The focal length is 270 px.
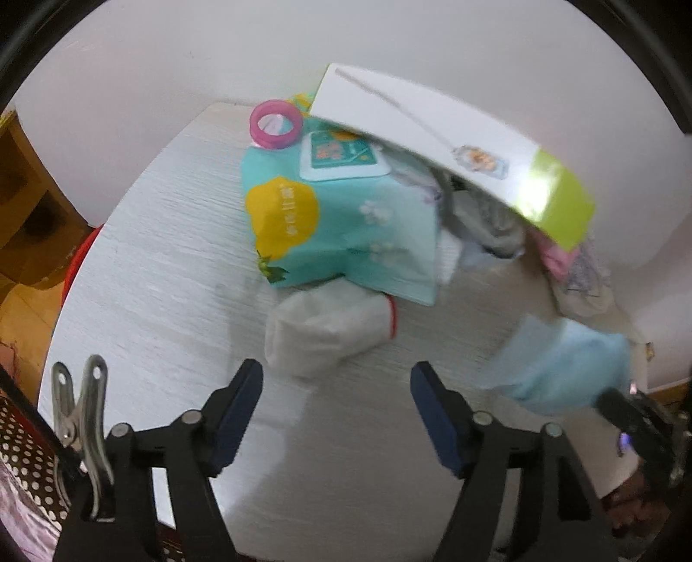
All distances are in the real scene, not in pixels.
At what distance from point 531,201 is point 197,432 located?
0.223m

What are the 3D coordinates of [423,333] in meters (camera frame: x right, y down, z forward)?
(0.059, 0.026, 0.180)

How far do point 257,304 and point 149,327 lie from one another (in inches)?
3.10

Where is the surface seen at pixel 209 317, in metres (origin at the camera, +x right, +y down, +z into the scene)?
(-0.083, 0.014, 0.157)

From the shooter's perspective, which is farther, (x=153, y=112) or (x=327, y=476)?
(x=153, y=112)

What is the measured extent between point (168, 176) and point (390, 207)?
0.641 ft

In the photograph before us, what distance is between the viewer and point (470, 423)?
0.070 meters

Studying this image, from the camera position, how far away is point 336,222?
0.167 metres

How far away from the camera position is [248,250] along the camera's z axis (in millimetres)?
179

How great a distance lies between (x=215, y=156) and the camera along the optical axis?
0.200m

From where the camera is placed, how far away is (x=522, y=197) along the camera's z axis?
0.145 metres

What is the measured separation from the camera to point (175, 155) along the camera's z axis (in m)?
0.194

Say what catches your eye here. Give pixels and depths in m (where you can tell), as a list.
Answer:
- pink tape ring (276, 123)
- table (173, 281): 0.159 m
- white-and-green box (454, 142)
- teal wipes pack (341, 216): 0.166 m

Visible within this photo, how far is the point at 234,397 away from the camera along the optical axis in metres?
0.083

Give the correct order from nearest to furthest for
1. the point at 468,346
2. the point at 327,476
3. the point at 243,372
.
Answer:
1. the point at 243,372
2. the point at 327,476
3. the point at 468,346

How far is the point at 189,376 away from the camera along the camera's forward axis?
5.50 inches

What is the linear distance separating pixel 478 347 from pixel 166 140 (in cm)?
47.7

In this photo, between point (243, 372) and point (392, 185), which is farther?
point (392, 185)
